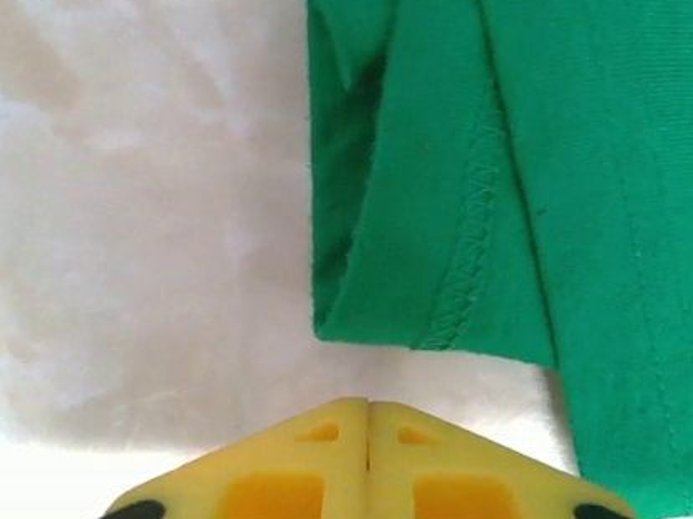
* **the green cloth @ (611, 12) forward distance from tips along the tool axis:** 1.1 inches
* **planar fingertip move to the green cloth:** right: 1.4 inches; up: 2.1 inches
